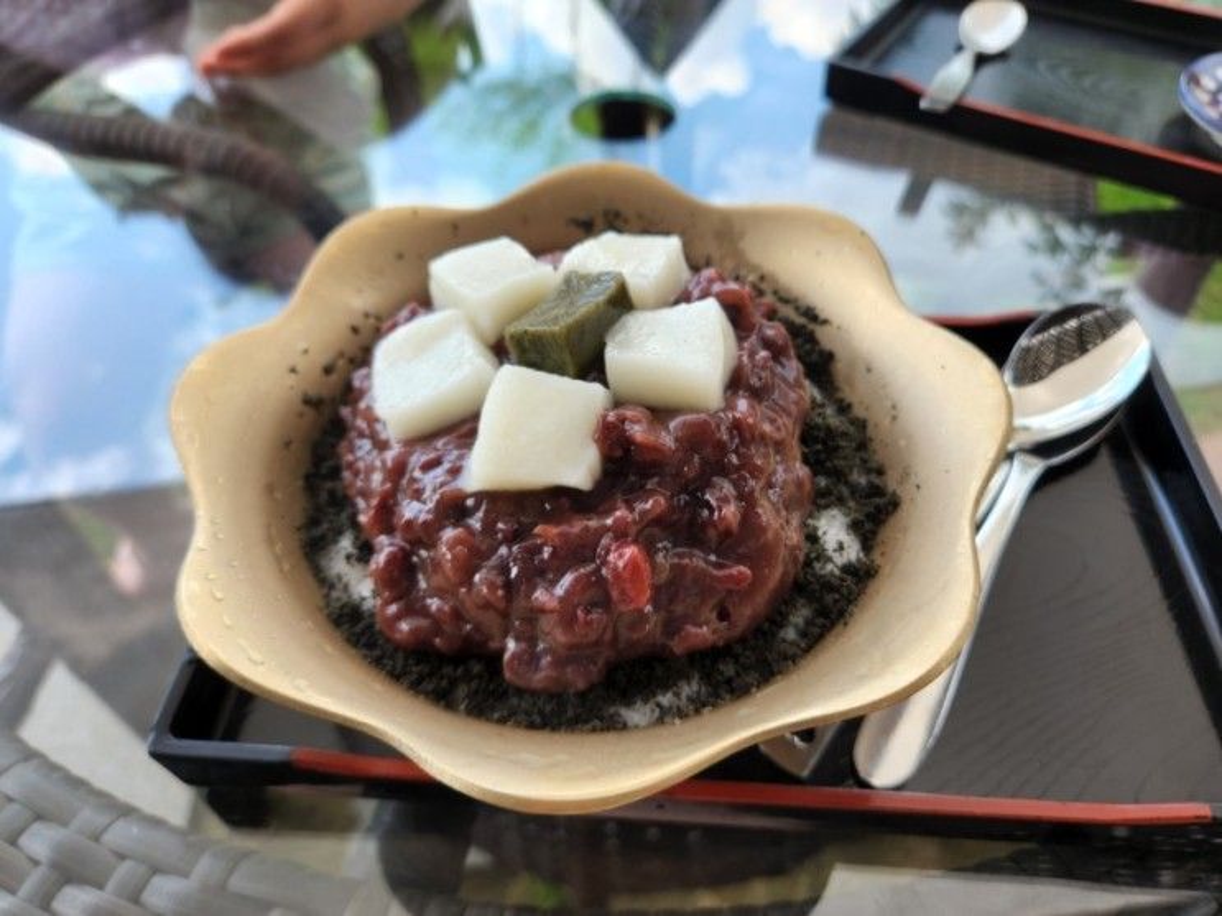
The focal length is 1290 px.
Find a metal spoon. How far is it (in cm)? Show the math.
Location: (1048, 433)
Opposite edges: (877, 785), (1107, 308)
Size in pixels = √((1107 − 877)² + (785 − 308)²) = 530 px
Actual size ≈ 13.7 cm
Distance = focal length × actual size ÷ size in pixels = 1290 × 13.7 ÷ 530 = 33.3 cm
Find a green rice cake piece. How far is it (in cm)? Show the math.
Location: (569, 324)
Opposite edges: (518, 364), (624, 282)
Size in pixels = √((624 − 518)² + (364 − 282)²) = 134 px
Actual size ≈ 2.9 cm
Distance = focal length × actual size ÷ size in pixels = 1290 × 2.9 ÷ 134 = 27.9 cm
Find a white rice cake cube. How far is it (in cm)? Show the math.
Location: (536, 433)
Opposite edges: (467, 471), (609, 393)
Size in pixels = √((609 − 467)² + (471 − 393)²) = 162 px
Actual size ≈ 3.4 cm
Distance = focal length × actual size ÷ size in pixels = 1290 × 3.4 ÷ 162 = 27.1 cm
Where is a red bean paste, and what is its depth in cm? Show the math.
Location: (604, 543)
Opposite edges: (374, 582), (808, 471)
Size in pixels = √((808 − 374)² + (582 − 471)²) = 448 px
Actual size ≈ 9.4 cm
Distance = focal length × actual size ÷ size in pixels = 1290 × 9.4 ÷ 448 = 27.1 cm
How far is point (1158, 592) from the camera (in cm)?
31.0
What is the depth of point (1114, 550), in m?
0.320
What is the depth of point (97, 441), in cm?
38.1
